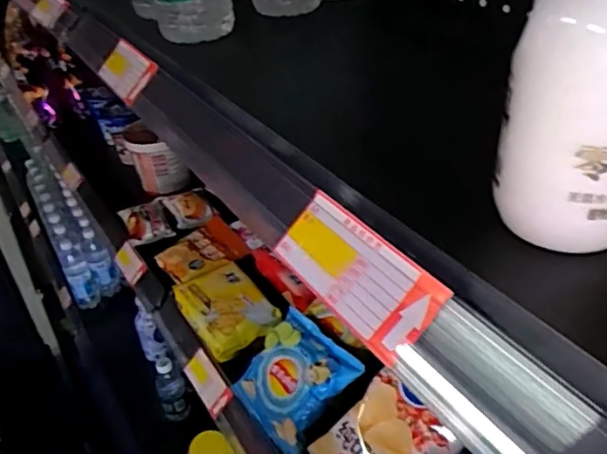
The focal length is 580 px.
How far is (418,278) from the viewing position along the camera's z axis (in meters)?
0.23

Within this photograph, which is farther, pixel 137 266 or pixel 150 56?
pixel 137 266

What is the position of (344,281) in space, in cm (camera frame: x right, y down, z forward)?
(1.8, 2.4, 25.3)

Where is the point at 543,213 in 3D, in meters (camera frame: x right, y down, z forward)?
(0.093, -0.005, 0.223)

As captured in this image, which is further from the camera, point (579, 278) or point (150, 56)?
point (150, 56)

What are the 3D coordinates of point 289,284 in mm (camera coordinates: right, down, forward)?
(-18, 75, 754)

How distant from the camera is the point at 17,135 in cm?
231.0

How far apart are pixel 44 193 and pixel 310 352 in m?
1.34

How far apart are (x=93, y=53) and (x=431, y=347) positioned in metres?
0.43

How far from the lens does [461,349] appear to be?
22.2cm

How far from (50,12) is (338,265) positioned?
559mm

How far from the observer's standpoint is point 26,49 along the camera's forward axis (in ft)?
4.00

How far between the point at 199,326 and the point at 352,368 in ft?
0.70

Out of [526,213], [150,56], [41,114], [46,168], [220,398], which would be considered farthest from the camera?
[46,168]

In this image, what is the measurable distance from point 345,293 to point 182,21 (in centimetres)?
31.5

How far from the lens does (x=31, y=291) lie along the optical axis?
2248 mm

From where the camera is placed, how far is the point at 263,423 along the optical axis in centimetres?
63.2

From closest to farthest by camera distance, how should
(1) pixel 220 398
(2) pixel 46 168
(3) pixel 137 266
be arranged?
(1) pixel 220 398, (3) pixel 137 266, (2) pixel 46 168

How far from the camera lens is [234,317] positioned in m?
0.70

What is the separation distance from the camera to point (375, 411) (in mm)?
541

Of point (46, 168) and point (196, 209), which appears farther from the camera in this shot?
point (46, 168)

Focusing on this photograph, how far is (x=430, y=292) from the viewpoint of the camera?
0.23 m

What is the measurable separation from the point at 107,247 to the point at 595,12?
5.032 feet
